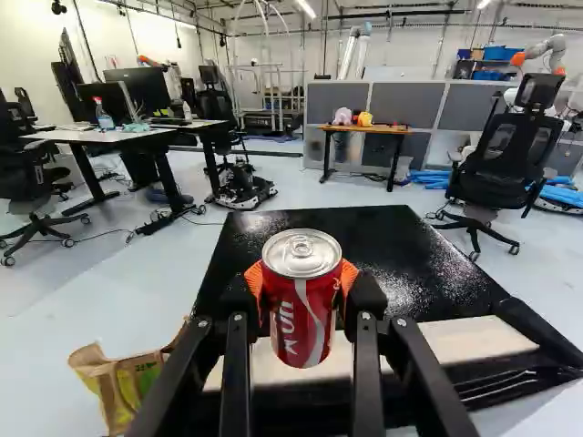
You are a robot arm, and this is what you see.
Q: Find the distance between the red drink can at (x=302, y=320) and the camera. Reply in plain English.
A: The z-distance from the camera to the red drink can at (x=302, y=320) is 15.7 cm.
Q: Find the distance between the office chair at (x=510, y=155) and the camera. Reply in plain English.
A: The z-distance from the camera to the office chair at (x=510, y=155) is 136.9 cm.
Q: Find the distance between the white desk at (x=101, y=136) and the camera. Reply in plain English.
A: The z-distance from the camera to the white desk at (x=101, y=136) is 150.7 cm.
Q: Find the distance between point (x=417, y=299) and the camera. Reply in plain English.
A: The z-distance from the camera to point (x=417, y=299) is 31.8 cm.
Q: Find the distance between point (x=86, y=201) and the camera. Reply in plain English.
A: The z-distance from the camera to point (x=86, y=201) is 242.1 cm.
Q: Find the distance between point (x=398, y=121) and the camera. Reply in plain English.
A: The z-distance from the camera to point (x=398, y=121) is 277.8 cm.
